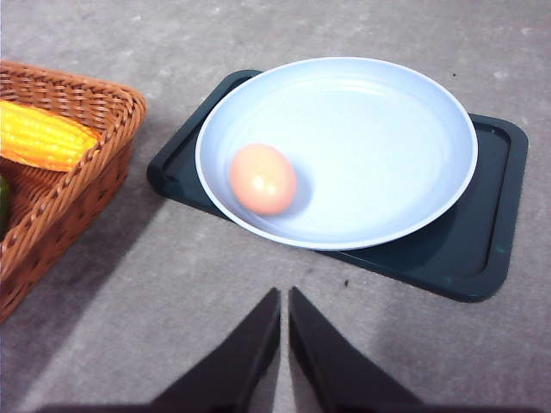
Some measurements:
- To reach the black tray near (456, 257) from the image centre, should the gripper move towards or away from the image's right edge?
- towards
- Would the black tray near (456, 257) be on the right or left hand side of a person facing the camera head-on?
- left
